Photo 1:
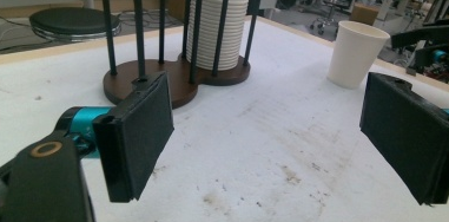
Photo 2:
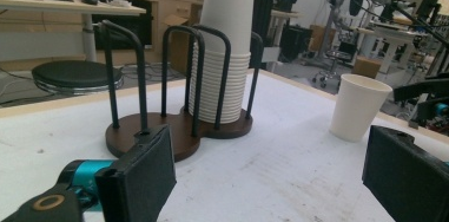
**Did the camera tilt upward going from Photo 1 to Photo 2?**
yes

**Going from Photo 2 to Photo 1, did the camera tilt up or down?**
down

